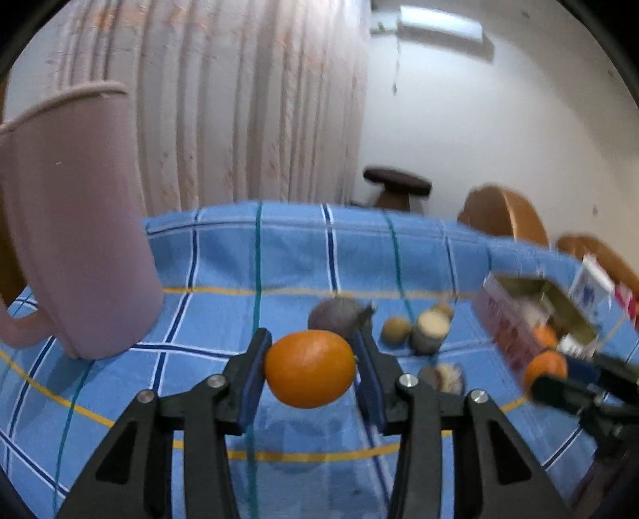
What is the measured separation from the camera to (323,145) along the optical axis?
5.617 feet

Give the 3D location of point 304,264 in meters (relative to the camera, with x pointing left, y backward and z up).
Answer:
(0.009, -0.260, 0.009)

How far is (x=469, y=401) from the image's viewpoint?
0.199 ft

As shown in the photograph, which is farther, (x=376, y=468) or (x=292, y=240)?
(x=292, y=240)

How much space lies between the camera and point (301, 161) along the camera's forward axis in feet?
4.831

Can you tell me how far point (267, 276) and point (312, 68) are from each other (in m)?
1.582

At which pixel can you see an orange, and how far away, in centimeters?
(309, 367), 9.1 centimeters

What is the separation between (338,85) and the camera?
4.912 ft

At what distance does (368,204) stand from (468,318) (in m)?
2.459

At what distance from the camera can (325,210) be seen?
0.952ft

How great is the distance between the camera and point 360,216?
28.9 cm

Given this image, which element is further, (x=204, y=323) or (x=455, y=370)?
(x=204, y=323)

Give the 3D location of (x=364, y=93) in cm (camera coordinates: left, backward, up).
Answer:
(-49.4, -184.9, 173.0)

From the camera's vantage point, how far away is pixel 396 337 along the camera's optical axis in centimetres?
19.9

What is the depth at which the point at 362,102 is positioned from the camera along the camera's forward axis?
1.882 meters

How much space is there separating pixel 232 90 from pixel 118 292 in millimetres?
1029

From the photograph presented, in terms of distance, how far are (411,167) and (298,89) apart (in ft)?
4.932

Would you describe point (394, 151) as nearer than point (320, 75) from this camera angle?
No
